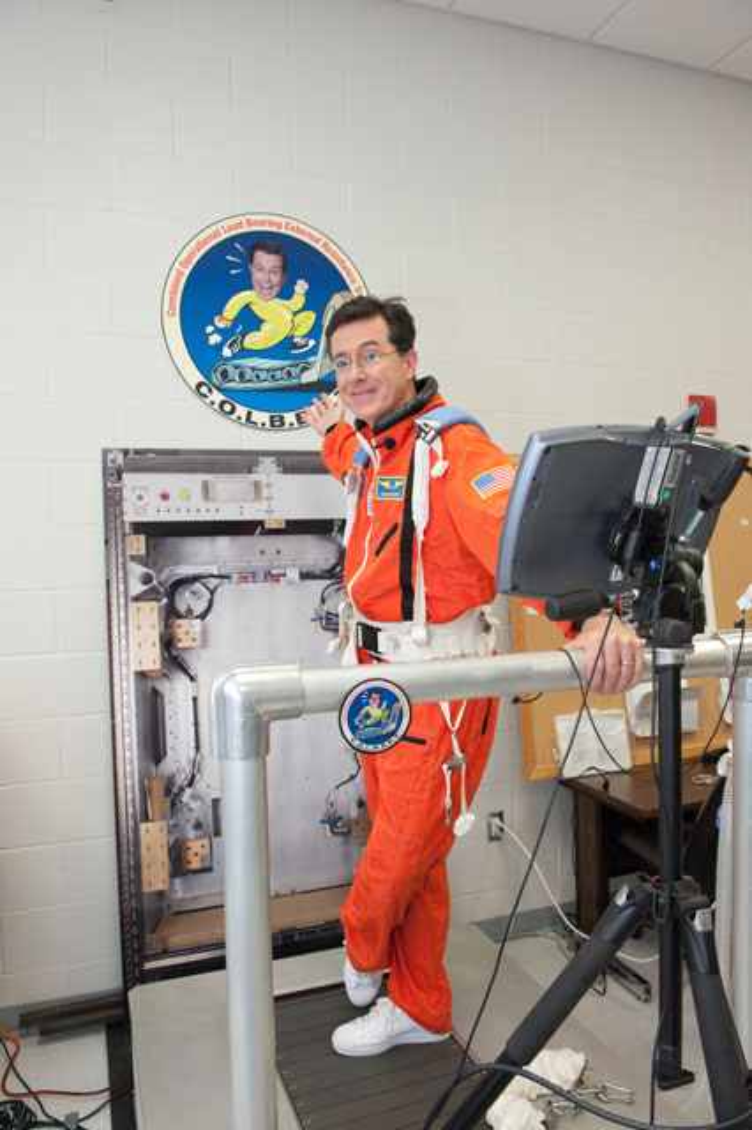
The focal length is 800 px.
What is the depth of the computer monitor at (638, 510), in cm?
113.4
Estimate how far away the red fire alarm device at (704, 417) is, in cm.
335.4
